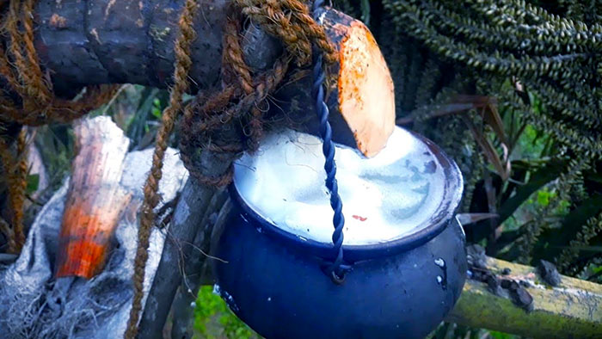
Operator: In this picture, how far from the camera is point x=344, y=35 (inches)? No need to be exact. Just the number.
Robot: 26
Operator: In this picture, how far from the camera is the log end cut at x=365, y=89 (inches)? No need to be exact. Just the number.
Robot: 27
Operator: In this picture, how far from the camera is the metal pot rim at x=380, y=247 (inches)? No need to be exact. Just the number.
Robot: 27
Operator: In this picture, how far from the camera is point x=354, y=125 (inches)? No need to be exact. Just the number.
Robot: 27
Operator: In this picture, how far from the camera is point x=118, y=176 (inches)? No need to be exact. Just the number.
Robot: 40
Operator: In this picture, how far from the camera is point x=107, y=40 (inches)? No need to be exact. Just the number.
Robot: 28
